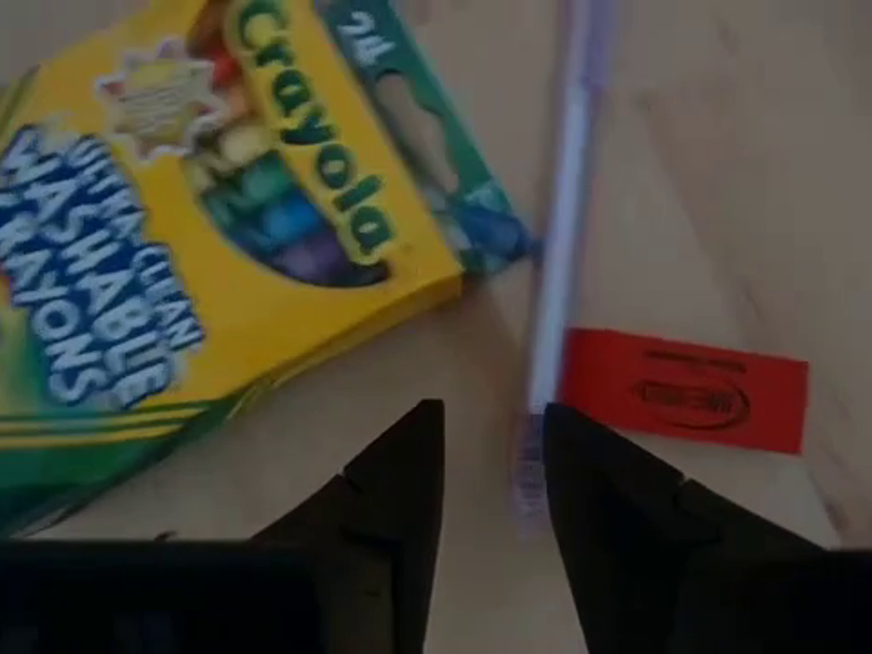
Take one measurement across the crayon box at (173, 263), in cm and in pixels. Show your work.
Real size: about 7.2 cm
Edges: (58, 54), (249, 399)
Size in pixels = sqrt((249 - 58)^2 + (399 - 54)^2) = 394 px
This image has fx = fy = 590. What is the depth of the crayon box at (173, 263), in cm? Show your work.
Depth = focal length * real size / size in pixels = 590 * 7.2 / 394 = 10.8 cm
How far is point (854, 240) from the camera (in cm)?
12.4
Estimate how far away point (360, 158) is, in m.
0.101
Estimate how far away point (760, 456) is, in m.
0.120
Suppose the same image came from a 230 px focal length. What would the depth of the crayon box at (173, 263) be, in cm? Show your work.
Depth = focal length * real size / size in pixels = 230 * 7.2 / 394 = 4.2 cm
